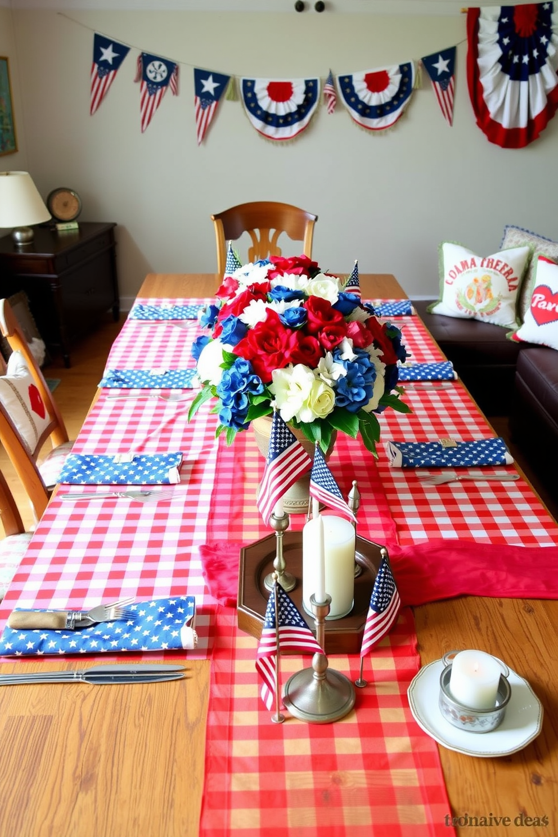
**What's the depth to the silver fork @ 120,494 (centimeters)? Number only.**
202.7

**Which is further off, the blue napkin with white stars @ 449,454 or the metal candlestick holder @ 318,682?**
blue napkin with white stars

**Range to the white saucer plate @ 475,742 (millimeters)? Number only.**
1505

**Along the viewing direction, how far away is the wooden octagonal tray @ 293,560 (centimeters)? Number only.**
179.2

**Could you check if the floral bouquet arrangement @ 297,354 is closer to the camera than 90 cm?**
no

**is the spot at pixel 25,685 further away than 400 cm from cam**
no

